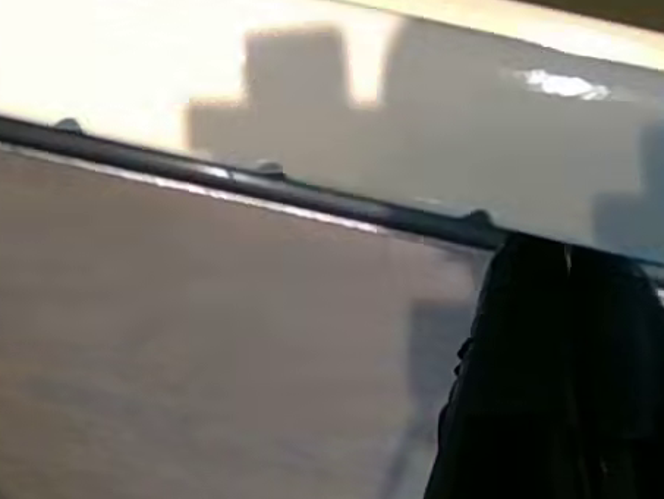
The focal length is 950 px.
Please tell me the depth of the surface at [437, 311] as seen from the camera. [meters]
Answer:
0.525
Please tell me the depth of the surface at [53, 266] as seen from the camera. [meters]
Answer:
0.566
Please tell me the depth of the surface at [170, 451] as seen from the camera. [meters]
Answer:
0.567
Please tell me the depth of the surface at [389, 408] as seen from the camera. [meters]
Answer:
0.537
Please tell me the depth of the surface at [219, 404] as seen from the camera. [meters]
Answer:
0.557
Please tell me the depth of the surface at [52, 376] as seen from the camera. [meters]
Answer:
0.575
